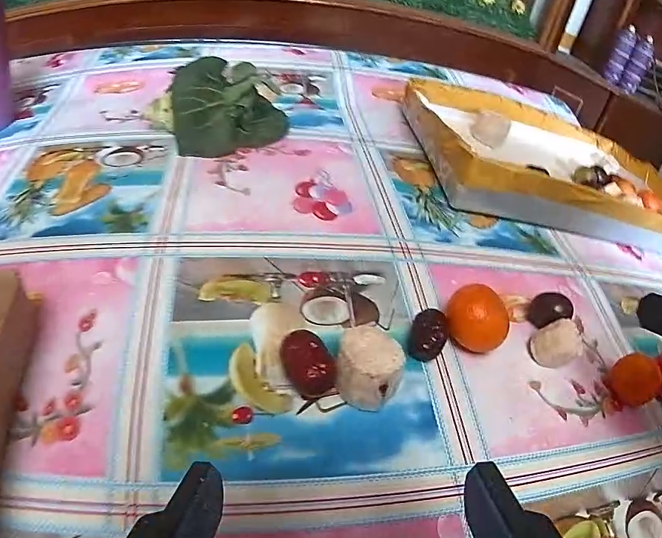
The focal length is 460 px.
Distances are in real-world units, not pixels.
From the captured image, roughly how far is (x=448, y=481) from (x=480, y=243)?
7.01 inches

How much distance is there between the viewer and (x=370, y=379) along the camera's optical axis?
0.19 metres

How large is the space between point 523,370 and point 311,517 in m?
0.14

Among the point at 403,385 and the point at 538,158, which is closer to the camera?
the point at 403,385

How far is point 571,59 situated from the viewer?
1303 mm

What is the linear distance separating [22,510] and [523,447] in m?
0.23

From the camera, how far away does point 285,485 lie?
0.16m

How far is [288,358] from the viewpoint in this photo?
195mm

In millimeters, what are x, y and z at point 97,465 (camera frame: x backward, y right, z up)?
(-155, -96, -75)

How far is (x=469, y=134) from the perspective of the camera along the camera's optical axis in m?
0.44

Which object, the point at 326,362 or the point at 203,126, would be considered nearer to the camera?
the point at 326,362

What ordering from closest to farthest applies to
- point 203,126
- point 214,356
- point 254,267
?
point 214,356 → point 254,267 → point 203,126

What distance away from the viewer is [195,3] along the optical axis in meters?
1.00

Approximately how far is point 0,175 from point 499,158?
44.4cm

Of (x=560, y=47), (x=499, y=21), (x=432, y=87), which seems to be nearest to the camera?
(x=432, y=87)

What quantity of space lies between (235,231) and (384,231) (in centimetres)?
9.3

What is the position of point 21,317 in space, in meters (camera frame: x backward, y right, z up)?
(-0.173, -0.141, -0.016)

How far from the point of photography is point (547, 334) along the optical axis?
9.01 inches

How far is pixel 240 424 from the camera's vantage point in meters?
0.18

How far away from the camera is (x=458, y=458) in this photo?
0.18 metres

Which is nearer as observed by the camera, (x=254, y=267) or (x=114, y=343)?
(x=114, y=343)

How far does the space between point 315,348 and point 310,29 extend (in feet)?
3.77

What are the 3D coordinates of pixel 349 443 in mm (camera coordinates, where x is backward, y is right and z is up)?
(-183, 8, -73)
